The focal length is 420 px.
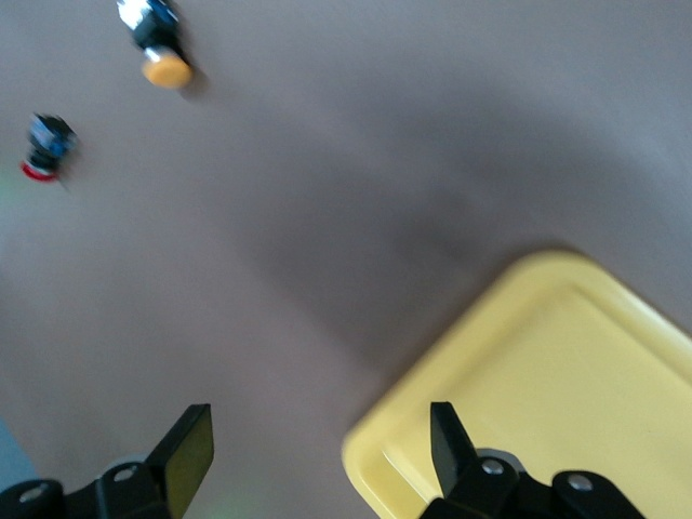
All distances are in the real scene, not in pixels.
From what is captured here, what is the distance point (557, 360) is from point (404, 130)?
192 mm

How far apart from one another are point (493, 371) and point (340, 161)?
0.650ft

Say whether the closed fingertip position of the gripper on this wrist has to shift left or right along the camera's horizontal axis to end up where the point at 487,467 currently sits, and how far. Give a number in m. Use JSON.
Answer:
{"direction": "right", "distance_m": 0.046}

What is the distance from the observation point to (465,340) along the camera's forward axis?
11.12 inches

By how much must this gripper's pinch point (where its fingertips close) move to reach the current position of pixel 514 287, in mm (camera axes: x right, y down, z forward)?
(114, -44, 97)

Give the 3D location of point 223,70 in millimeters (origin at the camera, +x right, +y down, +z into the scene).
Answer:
(-113, -172, 376)

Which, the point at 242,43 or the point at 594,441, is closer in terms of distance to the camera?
the point at 594,441

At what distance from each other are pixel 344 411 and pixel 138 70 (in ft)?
1.312

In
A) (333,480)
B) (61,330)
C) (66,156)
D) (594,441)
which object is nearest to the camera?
(594,441)

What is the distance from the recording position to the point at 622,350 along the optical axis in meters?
0.260

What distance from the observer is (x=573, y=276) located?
24.4cm

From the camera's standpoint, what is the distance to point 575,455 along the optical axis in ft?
0.939

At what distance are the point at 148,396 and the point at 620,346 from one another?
1.710 feet

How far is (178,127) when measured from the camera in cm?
41.7

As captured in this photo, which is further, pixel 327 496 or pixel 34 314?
pixel 34 314

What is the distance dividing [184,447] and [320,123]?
0.271 metres

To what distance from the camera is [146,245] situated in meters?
0.478

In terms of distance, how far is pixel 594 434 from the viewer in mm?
278

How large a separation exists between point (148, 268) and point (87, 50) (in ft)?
0.833

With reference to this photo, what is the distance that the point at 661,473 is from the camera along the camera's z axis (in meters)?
0.263

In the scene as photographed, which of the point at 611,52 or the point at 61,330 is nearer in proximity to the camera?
the point at 611,52

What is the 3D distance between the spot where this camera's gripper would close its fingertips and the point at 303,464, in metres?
0.295

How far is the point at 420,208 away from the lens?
309mm

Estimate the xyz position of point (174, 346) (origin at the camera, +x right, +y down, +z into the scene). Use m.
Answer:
(-0.204, 0.100, 0.488)

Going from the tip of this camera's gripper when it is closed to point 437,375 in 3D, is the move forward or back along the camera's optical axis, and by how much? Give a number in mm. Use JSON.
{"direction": "forward", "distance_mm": 133}

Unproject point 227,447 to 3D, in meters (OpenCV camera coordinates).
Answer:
(-0.137, 0.211, 0.473)

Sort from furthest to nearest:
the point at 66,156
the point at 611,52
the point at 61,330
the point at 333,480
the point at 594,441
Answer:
the point at 61,330 → the point at 66,156 → the point at 333,480 → the point at 594,441 → the point at 611,52
